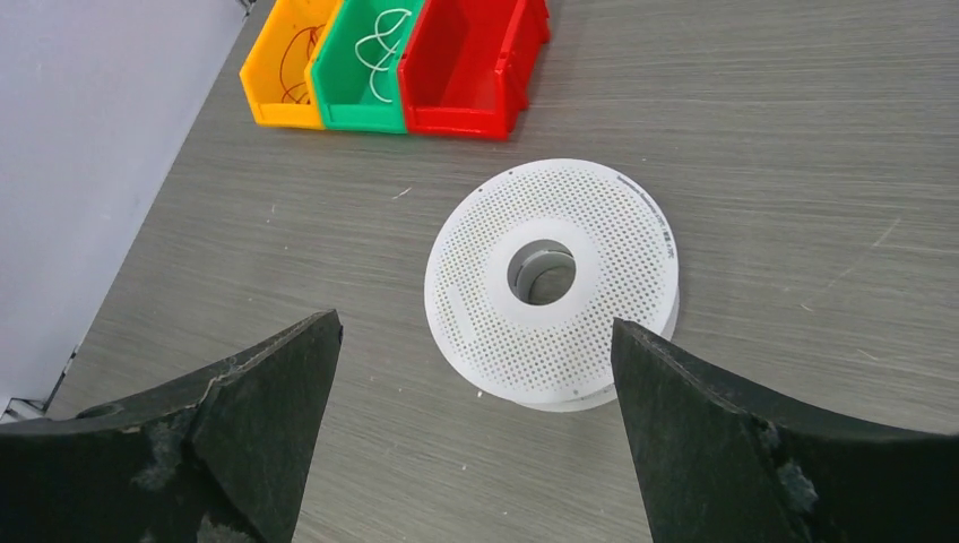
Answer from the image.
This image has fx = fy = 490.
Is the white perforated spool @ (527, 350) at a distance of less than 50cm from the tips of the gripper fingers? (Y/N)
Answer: Y.
